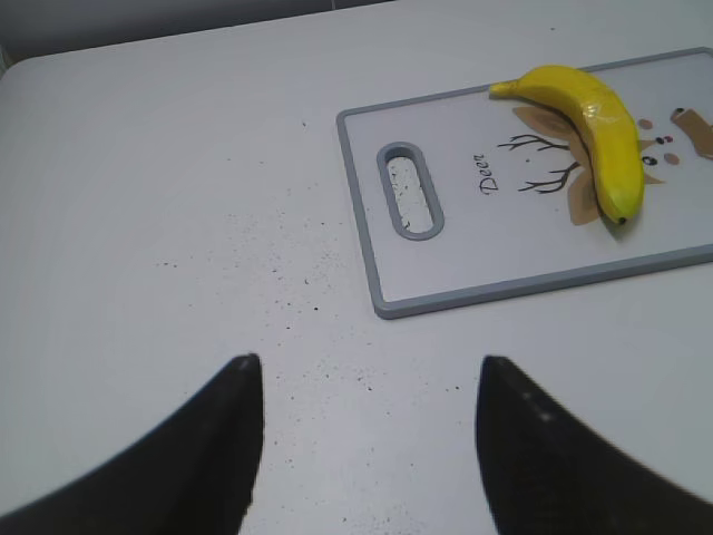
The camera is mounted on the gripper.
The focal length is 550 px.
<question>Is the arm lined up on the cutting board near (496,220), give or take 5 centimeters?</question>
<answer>no</answer>
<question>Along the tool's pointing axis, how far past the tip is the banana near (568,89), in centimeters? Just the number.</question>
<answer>35.0</answer>
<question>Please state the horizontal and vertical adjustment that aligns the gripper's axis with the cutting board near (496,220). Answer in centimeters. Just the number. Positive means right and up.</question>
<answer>[+9.7, -4.7]</answer>
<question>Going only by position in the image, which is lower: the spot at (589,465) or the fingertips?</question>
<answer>the spot at (589,465)</answer>
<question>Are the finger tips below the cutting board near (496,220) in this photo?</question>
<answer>yes</answer>
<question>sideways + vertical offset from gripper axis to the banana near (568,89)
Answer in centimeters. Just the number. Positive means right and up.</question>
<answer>[+16.0, +4.0]</answer>
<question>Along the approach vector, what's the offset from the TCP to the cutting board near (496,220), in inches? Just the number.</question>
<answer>11.2</answer>
